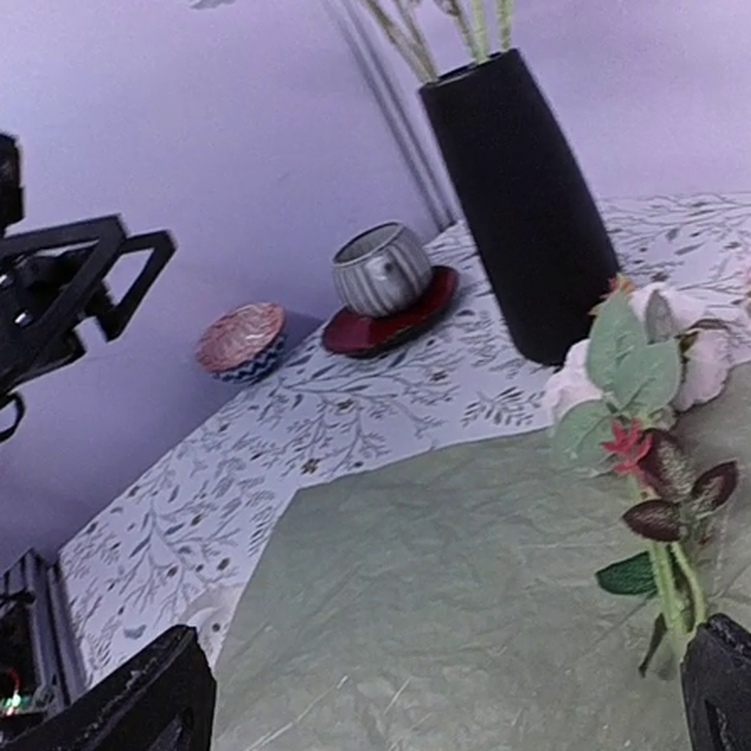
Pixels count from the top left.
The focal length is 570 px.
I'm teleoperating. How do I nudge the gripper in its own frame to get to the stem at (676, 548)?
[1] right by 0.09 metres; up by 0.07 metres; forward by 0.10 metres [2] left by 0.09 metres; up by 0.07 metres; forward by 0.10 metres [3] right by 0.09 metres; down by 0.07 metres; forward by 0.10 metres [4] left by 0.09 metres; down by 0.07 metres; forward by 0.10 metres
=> 3
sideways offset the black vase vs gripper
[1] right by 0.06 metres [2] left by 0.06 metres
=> 1
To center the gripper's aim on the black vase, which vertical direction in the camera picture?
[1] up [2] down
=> 1
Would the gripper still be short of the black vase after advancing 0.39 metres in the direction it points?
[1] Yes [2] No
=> 2
